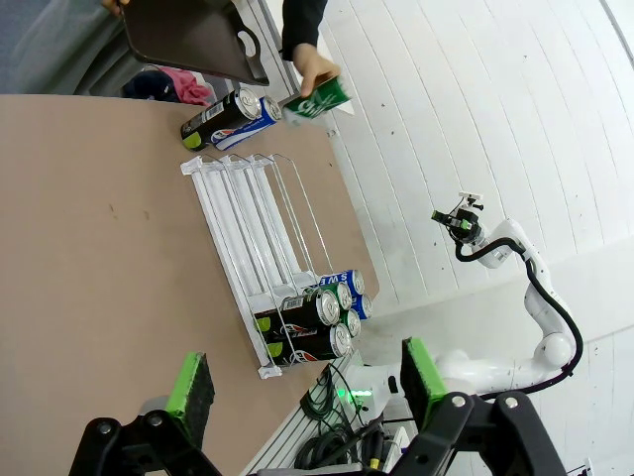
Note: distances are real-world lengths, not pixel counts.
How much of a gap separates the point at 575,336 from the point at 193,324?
0.995 meters

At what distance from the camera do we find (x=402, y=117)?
204.5 cm

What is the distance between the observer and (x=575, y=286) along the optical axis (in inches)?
68.19

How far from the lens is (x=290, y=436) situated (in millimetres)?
806

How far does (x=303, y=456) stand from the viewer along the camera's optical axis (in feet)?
2.625

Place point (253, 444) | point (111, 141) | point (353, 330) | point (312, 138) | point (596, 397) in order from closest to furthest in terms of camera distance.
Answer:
point (111, 141), point (253, 444), point (353, 330), point (312, 138), point (596, 397)

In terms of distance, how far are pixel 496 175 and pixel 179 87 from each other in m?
1.791

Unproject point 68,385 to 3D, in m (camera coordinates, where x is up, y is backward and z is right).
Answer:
(-0.153, -0.298, -0.263)

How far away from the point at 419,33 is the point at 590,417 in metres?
2.878

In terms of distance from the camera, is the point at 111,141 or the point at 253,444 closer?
the point at 111,141

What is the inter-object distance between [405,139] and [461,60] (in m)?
0.603

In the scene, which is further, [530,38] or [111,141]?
[530,38]

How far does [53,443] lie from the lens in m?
0.256

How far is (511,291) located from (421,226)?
0.688 meters

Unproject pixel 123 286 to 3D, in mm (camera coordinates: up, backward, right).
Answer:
(-55, -399, -237)

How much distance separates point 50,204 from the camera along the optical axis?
0.332 meters

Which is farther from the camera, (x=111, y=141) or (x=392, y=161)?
(x=392, y=161)

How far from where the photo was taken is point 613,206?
156.3 cm

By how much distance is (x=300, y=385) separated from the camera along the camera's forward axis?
2.185 feet

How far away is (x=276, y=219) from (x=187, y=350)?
354 millimetres

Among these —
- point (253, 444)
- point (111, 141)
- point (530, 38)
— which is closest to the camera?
point (111, 141)

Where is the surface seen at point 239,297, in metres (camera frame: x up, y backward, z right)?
(-0.092, -0.573, -0.123)

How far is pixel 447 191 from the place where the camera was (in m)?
2.034
